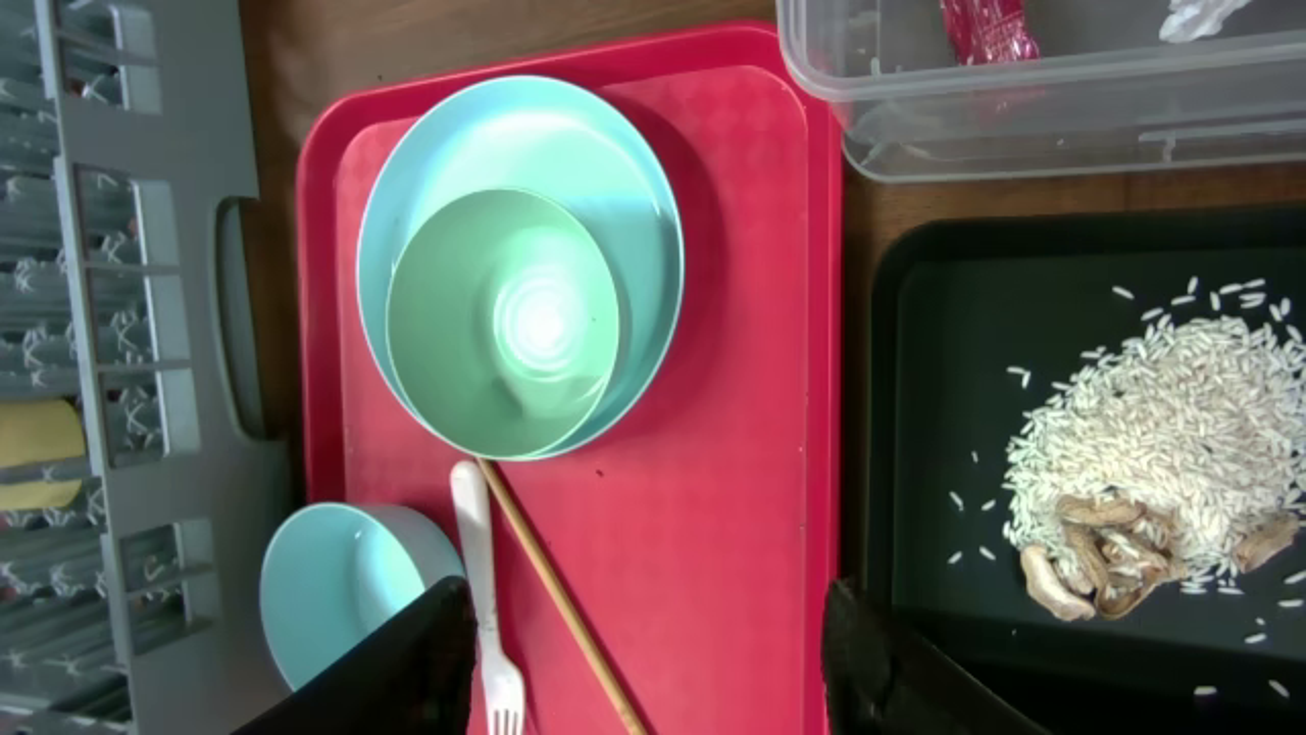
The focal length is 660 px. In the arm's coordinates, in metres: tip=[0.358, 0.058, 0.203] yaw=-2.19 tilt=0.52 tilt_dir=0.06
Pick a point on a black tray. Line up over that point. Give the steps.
Black tray: pixel (939, 411)
Spot straight below the gripper: (808, 430)
Gap right in the picture ≈ 0.053 m
Gap up in the picture ≈ 0.011 m
Picture right, in the arm's axes = (cos(yaw), sin(yaw)) = (cos(-2.19), sin(-2.19)) = (-0.580, -0.814)
Picture up, in the arm's axes = (-sin(yaw), cos(yaw)) = (0.814, -0.580)
Move = gap right · picture right + gap up · picture up = 0.053 · (-0.580, -0.814) + 0.011 · (0.814, -0.580) = (-0.022, -0.050) m
New position = tip + move = (0.358, 0.058) + (-0.022, -0.050) = (0.336, 0.008) m
Distance to move = √((-0.022)² + (-0.050)²) = 0.055 m
Lined up before moving (within 0.02 m)? 0.055 ≥ 0.02, so no
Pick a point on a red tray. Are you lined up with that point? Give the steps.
Red tray: pixel (756, 411)
Spot straight below the gripper: (808, 430)
Gap right in the picture ≈ -0.024 m
Gap up in the picture ≈ 0.008 m
Picture right, in the arm's axes = (cos(yaw), sin(yaw)) = (cos(-2.19), sin(-2.19)) = (-0.580, -0.814)
Picture up, in the arm's axes = (-sin(yaw), cos(yaw)) = (0.814, -0.580)
Move = gap right · picture right + gap up · picture up = -0.024 · (-0.580, -0.814) + 0.008 · (0.814, -0.580) = (0.020, 0.015) m
New position = tip + move = (0.358, 0.058) + (0.020, 0.015) = (0.378, 0.073) m
Distance to move = √(0.020² + 0.015²) = 0.025 m
Lined up (within 0.02 m)? 0.025 ≥ 0.02, so no
